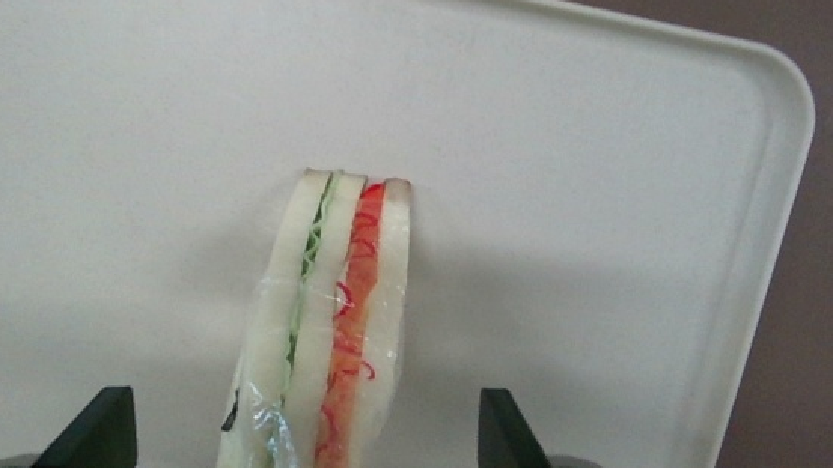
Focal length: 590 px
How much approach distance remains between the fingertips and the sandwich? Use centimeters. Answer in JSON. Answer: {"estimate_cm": 2.5}
